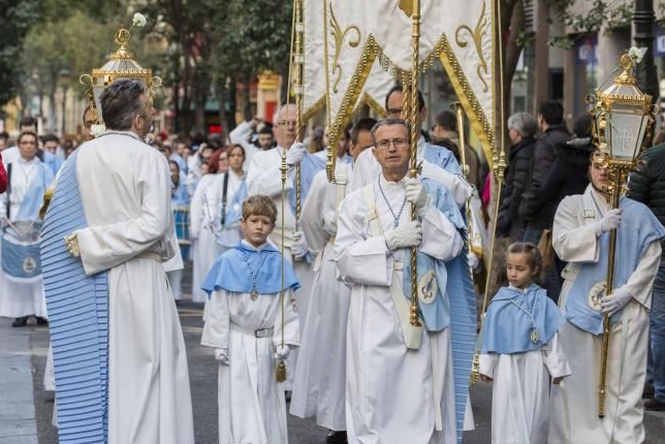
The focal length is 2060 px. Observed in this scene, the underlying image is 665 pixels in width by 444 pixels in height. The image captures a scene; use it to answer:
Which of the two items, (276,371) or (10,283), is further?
(10,283)

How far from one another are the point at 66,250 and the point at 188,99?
51108mm

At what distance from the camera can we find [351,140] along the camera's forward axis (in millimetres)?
14467

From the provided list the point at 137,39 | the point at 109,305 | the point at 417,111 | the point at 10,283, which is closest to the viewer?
the point at 109,305

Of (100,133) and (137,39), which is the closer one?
(100,133)

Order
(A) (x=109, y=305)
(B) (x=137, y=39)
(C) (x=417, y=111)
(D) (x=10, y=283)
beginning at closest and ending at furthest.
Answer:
(A) (x=109, y=305) < (C) (x=417, y=111) < (D) (x=10, y=283) < (B) (x=137, y=39)

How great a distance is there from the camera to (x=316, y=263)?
42.9 ft

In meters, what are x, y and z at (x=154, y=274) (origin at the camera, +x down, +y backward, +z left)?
(0.23, -9.33, 0.80)

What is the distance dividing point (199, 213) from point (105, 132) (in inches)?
547

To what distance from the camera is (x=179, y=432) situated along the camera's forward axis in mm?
9231

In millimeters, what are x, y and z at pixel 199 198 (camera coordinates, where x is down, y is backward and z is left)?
(-261, -23191, 1487)

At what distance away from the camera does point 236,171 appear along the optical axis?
21418 mm

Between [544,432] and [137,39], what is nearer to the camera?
[544,432]

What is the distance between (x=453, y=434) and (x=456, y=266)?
998 mm

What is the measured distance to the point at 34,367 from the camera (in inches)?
636

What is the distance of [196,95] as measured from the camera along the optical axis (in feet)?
192

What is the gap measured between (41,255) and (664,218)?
16.6 ft

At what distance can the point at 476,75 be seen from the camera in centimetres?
1303

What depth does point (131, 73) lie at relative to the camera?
13.1 meters

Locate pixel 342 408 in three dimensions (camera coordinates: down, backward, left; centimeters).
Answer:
(111, -1231, -6)

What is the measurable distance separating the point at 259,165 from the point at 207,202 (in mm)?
7914

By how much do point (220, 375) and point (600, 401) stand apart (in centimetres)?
209

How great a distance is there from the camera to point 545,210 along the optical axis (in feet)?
50.7
